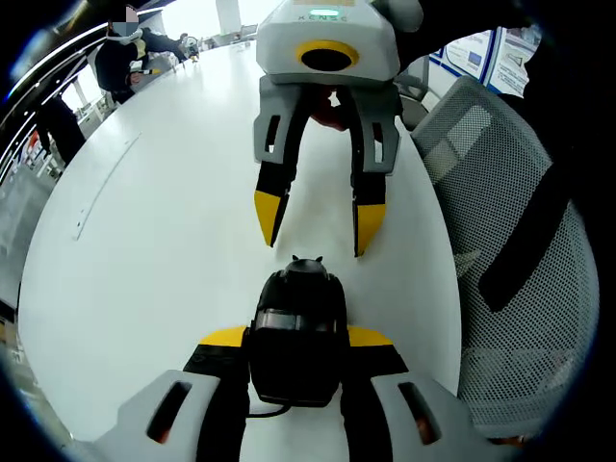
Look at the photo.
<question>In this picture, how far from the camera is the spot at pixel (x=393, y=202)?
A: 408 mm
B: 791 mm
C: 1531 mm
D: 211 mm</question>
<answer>D</answer>
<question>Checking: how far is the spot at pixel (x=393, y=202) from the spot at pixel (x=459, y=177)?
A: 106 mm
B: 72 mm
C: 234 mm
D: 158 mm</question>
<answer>A</answer>
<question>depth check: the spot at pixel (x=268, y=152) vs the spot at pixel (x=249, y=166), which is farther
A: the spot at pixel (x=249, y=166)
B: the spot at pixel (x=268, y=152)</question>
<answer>A</answer>
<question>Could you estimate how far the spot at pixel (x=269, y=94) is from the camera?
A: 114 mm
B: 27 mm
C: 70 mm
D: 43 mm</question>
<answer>A</answer>
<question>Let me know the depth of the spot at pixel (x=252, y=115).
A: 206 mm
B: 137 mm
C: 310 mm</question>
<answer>C</answer>
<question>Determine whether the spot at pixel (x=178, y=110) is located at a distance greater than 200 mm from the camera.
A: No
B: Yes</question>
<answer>B</answer>
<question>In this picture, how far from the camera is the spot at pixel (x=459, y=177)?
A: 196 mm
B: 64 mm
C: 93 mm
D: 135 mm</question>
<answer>A</answer>
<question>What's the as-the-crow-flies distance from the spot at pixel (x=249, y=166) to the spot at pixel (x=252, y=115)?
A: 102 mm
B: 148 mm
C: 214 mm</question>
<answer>B</answer>
